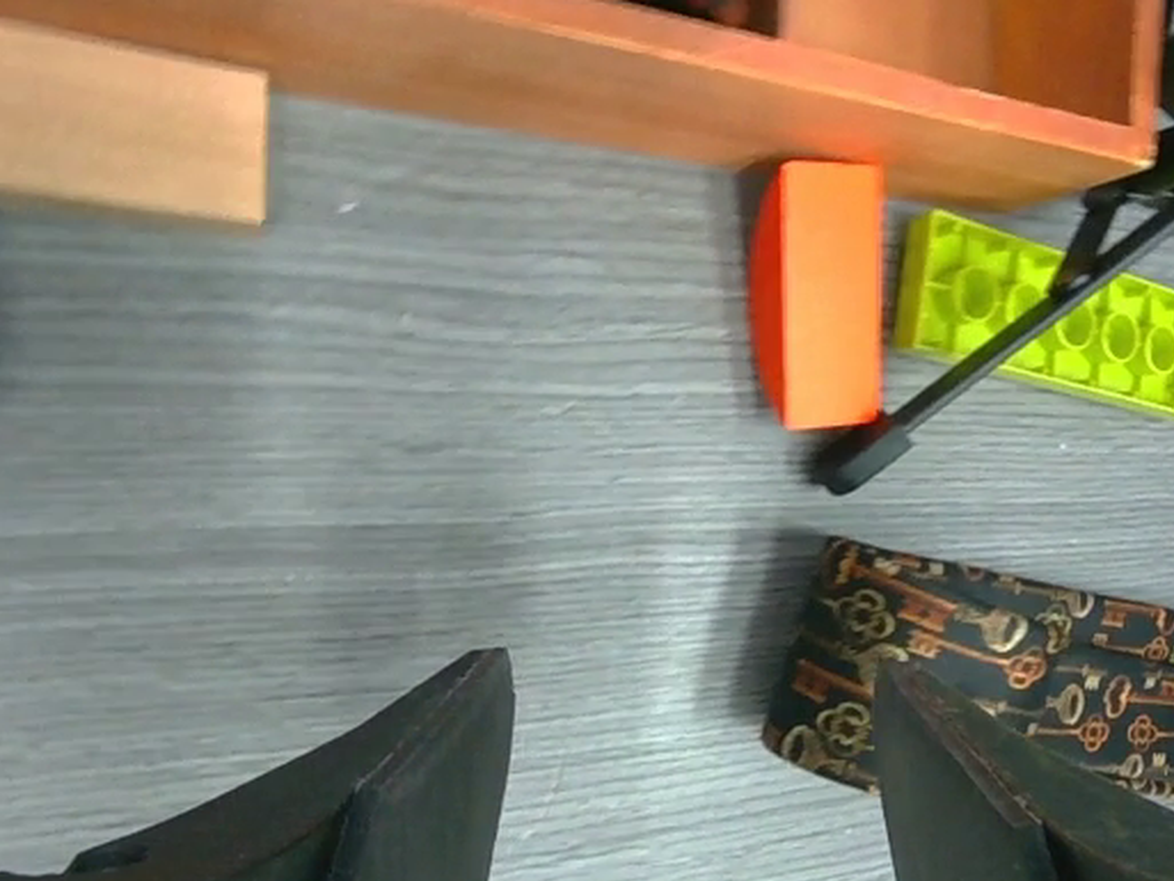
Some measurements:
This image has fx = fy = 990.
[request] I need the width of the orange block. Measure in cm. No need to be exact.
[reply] 3 centimeters.
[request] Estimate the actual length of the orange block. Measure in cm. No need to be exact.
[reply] 5 centimeters.
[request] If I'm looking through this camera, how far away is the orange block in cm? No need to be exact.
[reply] 21 centimeters.
